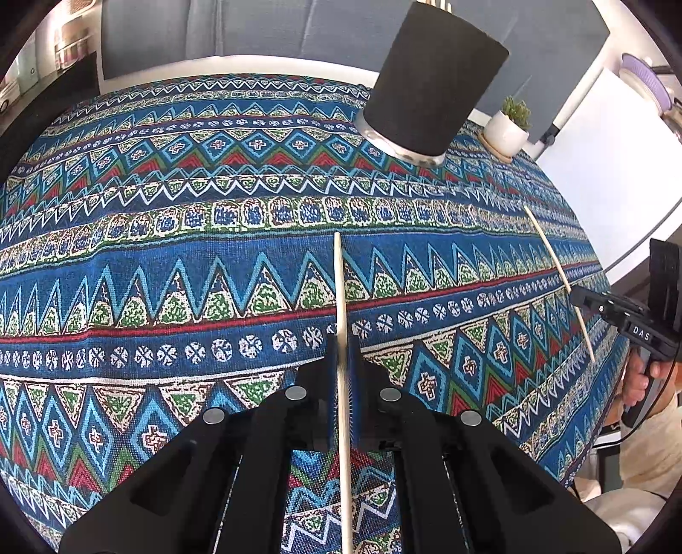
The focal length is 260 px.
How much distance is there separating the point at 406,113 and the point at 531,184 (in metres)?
0.346

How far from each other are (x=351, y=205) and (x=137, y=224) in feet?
0.495

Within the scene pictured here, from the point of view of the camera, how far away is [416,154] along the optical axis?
24.6 centimetres

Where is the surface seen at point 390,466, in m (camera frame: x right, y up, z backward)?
(0.026, -0.097, -0.107)

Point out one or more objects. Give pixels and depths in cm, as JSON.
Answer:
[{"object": "cloth", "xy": [171, 277], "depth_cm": 12.3}]

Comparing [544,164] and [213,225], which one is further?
[544,164]

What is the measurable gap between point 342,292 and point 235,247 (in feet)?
0.220

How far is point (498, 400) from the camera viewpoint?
143mm

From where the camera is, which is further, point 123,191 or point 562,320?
point 562,320

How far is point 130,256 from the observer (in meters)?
0.119

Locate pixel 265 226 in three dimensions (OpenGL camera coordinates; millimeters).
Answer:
(-46, 32, -157)

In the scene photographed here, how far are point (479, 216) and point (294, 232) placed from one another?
0.629 ft

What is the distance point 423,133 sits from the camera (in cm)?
22.5

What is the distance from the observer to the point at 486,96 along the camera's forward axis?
47.1 centimetres

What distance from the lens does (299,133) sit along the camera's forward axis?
21.9 centimetres

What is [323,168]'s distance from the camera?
201 millimetres

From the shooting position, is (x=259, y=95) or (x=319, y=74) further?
(x=319, y=74)

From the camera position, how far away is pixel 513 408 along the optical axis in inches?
5.63
